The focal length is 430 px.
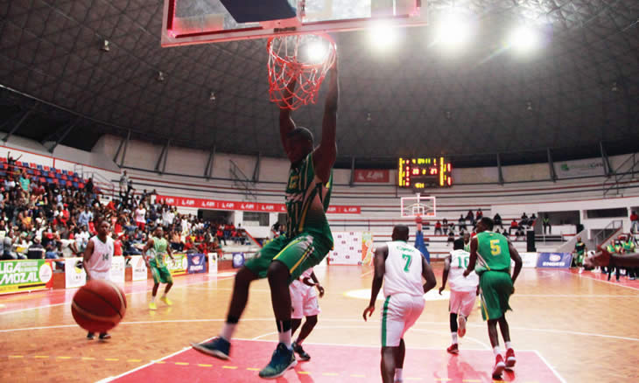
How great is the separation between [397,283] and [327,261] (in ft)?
90.2

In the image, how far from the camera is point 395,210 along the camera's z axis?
129 ft

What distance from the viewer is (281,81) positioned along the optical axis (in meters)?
5.44

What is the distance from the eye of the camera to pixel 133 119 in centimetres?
2934

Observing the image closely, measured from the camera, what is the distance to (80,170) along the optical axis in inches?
1046

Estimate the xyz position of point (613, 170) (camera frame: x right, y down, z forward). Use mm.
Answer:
(23938, -1748, 34812)

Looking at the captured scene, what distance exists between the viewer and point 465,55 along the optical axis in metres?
27.6

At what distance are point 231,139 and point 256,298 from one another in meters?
24.1

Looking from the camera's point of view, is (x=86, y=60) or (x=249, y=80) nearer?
(x=86, y=60)

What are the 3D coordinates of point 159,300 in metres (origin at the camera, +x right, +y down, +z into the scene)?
(-4.58, 3.13, 12.25)

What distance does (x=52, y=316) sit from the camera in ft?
30.7

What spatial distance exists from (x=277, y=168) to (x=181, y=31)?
1316 inches

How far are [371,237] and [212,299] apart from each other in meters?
22.4

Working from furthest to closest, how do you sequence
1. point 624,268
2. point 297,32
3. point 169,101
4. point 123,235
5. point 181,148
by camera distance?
point 181,148 > point 169,101 > point 123,235 > point 297,32 > point 624,268

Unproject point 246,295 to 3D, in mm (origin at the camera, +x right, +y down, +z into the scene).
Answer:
(-512, 733, 2992)

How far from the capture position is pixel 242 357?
6000 mm

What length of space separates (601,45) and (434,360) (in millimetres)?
27439

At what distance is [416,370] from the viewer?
5.50 metres

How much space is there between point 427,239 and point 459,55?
50.8ft

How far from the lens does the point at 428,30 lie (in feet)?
82.2

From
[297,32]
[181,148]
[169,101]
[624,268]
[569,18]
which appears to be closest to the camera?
[624,268]

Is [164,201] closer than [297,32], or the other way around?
[297,32]

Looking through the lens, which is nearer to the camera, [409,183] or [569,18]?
[569,18]
